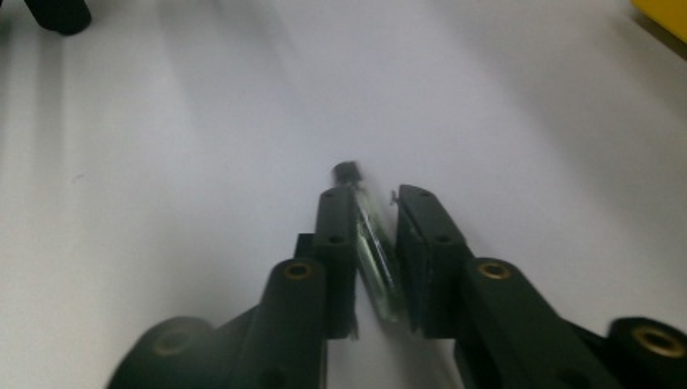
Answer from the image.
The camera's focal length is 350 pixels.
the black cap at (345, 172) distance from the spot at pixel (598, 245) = 3 in
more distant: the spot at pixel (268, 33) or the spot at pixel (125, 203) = The spot at pixel (268, 33)
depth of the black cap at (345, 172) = 5 in
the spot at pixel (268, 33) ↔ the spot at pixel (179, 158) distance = 3 in
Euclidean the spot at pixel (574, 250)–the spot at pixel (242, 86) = 6 in
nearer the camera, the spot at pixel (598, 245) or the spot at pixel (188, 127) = The spot at pixel (598, 245)
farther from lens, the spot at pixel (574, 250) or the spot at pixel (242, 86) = The spot at pixel (242, 86)
